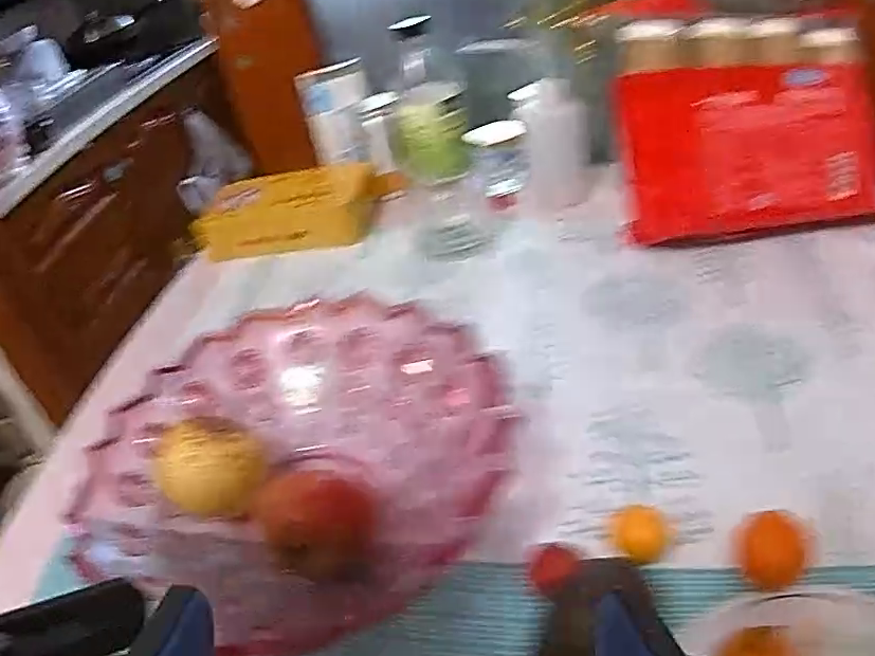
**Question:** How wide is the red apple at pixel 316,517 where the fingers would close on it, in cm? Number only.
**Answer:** 6.9

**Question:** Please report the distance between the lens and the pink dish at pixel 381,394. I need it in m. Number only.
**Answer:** 0.445

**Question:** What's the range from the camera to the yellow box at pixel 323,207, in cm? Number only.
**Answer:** 62.5

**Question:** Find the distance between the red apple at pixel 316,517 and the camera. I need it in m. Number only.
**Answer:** 0.339

